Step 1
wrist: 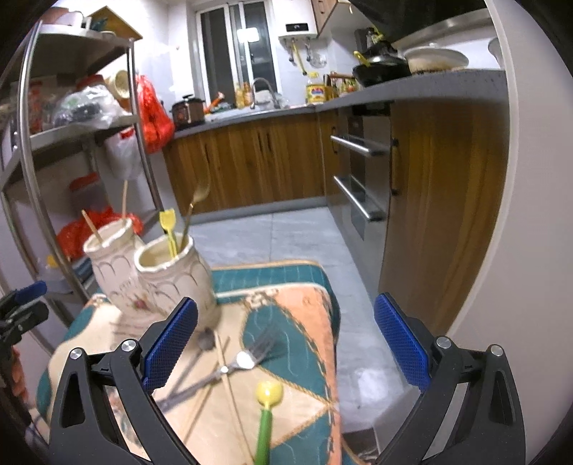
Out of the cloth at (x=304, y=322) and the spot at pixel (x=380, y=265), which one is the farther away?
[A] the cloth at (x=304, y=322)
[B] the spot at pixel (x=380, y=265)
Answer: [B] the spot at pixel (x=380, y=265)
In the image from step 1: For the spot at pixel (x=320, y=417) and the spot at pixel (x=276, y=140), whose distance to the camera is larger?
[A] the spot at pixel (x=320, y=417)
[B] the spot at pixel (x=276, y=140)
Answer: [B] the spot at pixel (x=276, y=140)
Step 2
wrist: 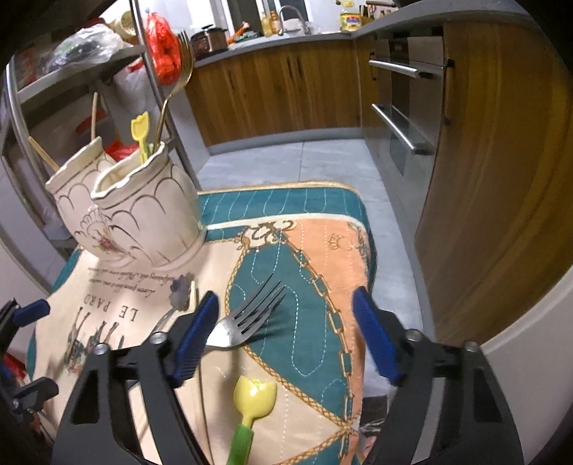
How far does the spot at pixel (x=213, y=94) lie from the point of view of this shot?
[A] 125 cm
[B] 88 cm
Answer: [A] 125 cm
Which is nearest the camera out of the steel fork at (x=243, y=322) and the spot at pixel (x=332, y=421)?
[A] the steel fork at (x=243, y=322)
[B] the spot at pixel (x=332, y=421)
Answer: [B] the spot at pixel (x=332, y=421)
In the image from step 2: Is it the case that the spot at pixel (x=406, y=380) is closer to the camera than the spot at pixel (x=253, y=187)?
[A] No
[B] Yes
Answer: [B] Yes
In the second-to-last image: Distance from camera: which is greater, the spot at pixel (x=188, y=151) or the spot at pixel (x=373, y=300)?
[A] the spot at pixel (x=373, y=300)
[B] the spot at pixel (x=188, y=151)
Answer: [B] the spot at pixel (x=188, y=151)
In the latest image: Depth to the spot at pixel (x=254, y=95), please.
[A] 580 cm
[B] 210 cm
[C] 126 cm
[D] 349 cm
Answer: [C] 126 cm
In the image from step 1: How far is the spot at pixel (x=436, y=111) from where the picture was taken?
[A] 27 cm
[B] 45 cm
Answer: [A] 27 cm
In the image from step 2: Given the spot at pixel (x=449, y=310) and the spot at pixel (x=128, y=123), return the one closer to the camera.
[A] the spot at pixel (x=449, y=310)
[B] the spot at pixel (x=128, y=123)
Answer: [A] the spot at pixel (x=449, y=310)
